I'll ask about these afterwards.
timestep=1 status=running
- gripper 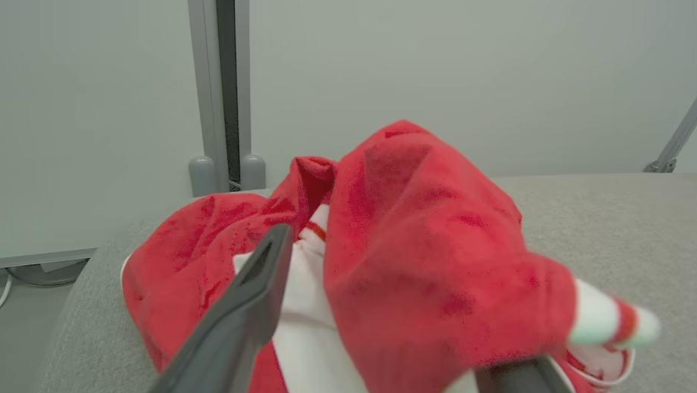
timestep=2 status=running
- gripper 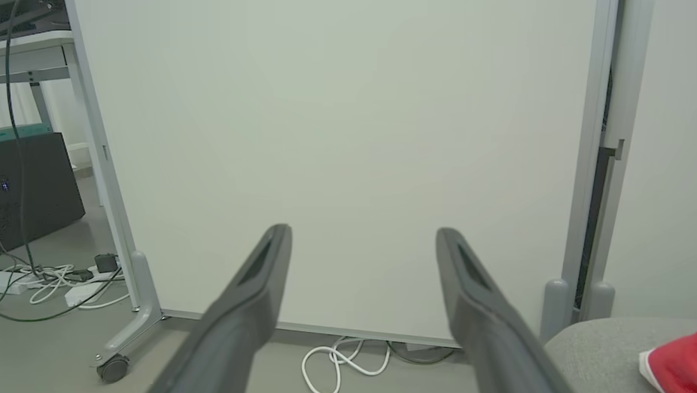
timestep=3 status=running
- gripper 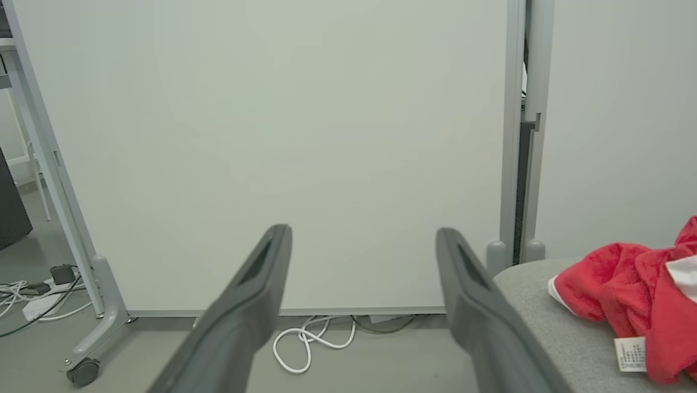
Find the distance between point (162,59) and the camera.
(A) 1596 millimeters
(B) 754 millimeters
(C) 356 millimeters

B

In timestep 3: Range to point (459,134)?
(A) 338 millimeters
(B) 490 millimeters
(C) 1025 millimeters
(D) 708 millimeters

D

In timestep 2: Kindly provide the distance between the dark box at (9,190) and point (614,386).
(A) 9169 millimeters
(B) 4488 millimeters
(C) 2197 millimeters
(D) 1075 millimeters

C

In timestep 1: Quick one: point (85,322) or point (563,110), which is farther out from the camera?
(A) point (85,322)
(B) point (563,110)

B

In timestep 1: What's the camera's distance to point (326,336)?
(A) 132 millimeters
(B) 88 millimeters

A

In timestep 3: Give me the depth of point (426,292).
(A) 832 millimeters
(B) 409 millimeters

A

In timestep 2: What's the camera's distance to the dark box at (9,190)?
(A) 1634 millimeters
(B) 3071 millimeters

A

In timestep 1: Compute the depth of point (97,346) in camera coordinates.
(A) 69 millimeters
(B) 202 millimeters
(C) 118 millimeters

B

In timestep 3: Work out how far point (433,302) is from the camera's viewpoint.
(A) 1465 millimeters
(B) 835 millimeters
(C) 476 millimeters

B

